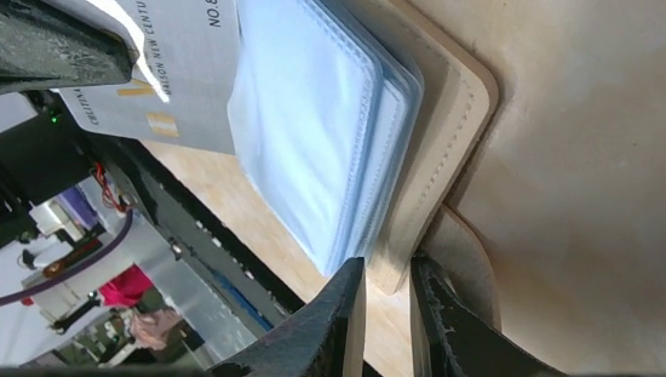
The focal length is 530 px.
which one closer to camera, the point at <237, 83> or the point at <274, 55>?
(1) the point at <237, 83>
(2) the point at <274, 55>
Answer:
(2)
Distance to the point at <141, 164> exceeds distance to the point at <474, 113> by how much?
(1) 29.6 cm
(2) 54.6 cm
Answer:
(1)
Depth of the point at <217, 296> from the viewer?
(1) 45.1 cm
(2) 23.0 cm
(3) 88.5 cm
(4) 11.7 cm
Answer:
(1)
How far is the point at <141, 164> away from the point at <274, 55>?
(1) 64.0 cm
(2) 139.3 cm
(3) 13.5 cm
(4) 29.4 cm
Answer:
(4)
which one closer to camera, the point at <355, 150> or the point at <315, 278>?
(1) the point at <315, 278>
(2) the point at <355, 150>
Answer:
(2)
Estimate how far the point at <315, 278> lies from the point at <355, 150> in the physical scene.
(1) 20.9 cm
(2) 13.3 cm
Answer:
(2)
How far apart, point to point, are the point at <217, 296> and the point at <474, 113>?
(1) 39.2 cm
(2) 59.3 cm
Answer:
(1)
